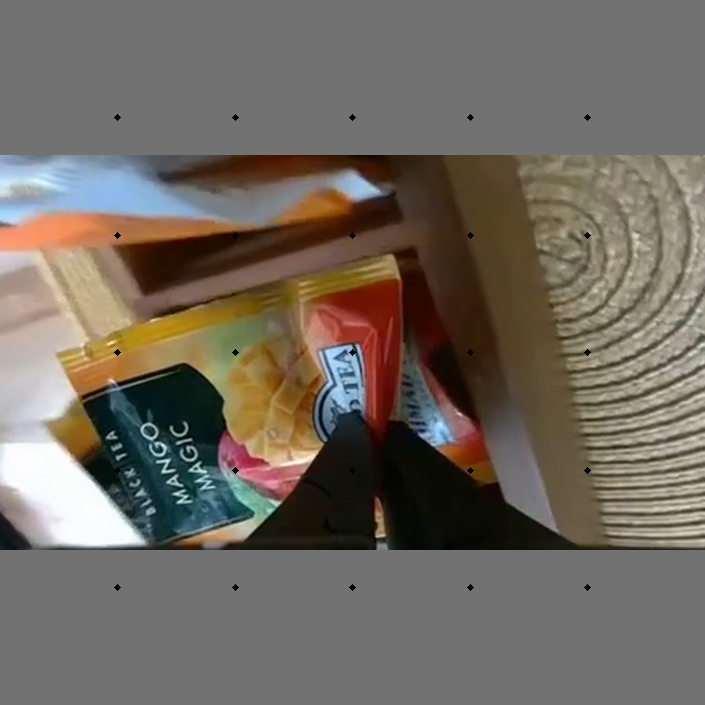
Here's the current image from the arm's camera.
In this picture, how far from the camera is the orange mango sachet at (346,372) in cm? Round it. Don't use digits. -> Ten centimetres
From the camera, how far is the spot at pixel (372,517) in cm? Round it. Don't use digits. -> Seven centimetres
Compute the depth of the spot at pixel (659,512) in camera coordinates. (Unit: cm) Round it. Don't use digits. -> Sixteen centimetres
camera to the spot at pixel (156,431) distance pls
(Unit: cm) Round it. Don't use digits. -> Twelve centimetres
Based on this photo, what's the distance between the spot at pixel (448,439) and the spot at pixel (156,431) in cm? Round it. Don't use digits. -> Seven centimetres
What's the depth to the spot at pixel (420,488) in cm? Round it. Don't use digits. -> Eight centimetres
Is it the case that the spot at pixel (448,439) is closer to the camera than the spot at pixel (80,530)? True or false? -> True
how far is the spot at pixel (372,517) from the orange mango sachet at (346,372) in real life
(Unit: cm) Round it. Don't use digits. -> Four centimetres
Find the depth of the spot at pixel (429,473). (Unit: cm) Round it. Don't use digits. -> Eight centimetres
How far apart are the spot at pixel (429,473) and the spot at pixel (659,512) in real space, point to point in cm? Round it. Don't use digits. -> Twelve centimetres
